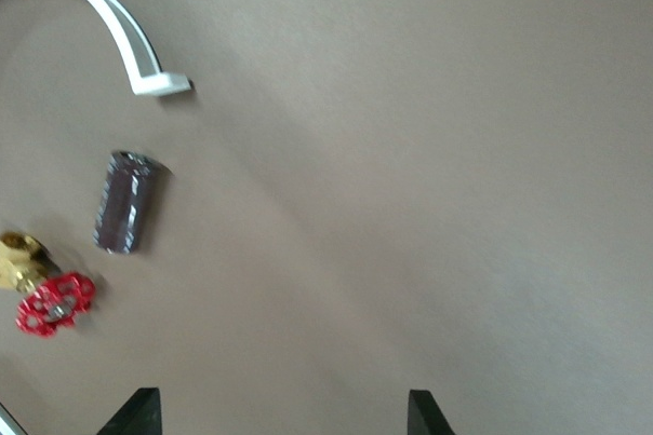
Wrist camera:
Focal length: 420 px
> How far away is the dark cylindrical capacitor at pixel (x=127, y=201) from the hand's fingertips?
17.2 cm
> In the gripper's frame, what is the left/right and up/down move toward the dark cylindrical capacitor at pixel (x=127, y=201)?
left by 10.5 cm; up by 8.6 cm
